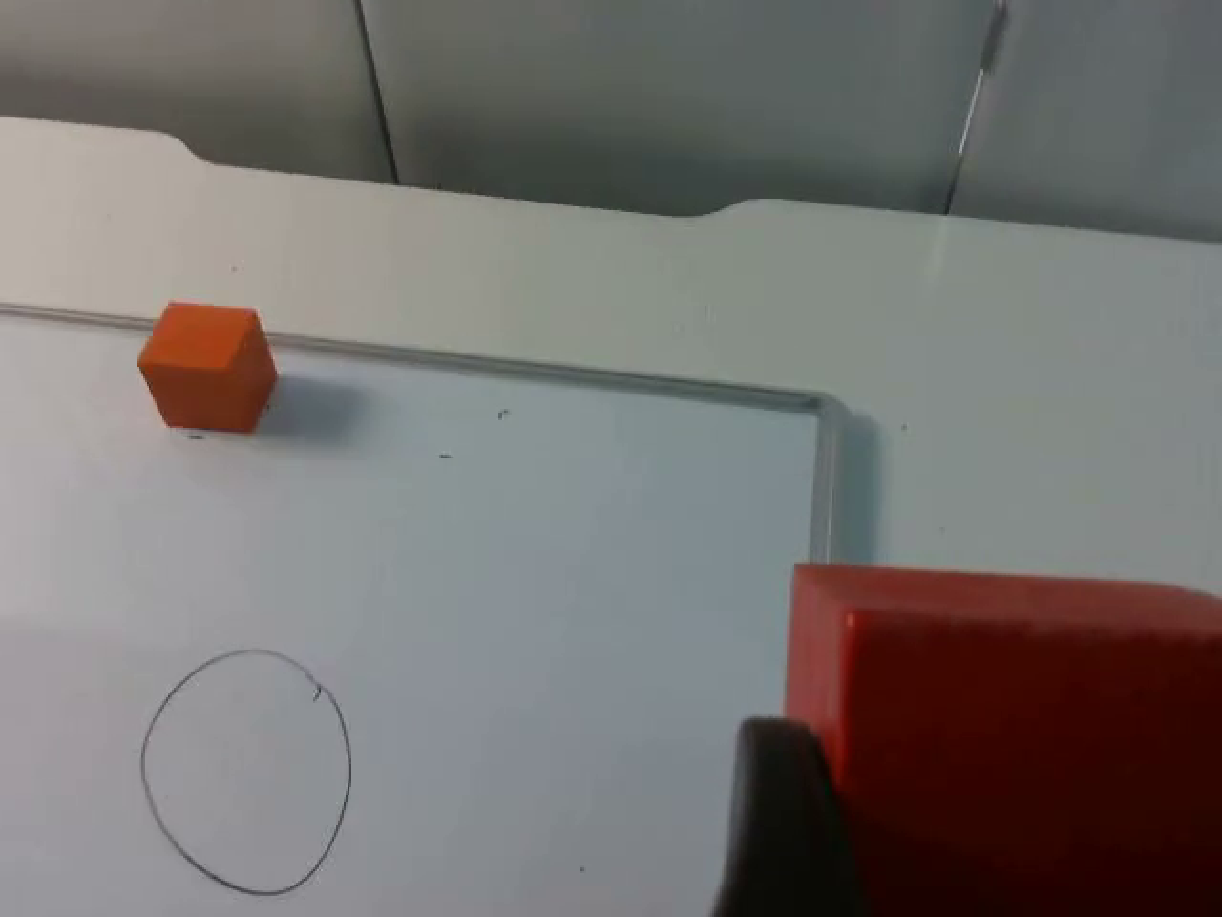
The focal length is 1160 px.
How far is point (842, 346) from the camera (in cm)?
69.4
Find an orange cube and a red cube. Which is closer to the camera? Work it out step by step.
Orange cube: pixel (207, 369), depth ≈ 60.8 cm
Red cube: pixel (1012, 709), depth ≈ 10.5 cm
Comparison: 10.5 < 60.8
Closer: red cube
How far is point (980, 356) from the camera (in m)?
0.69
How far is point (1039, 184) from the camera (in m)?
0.77
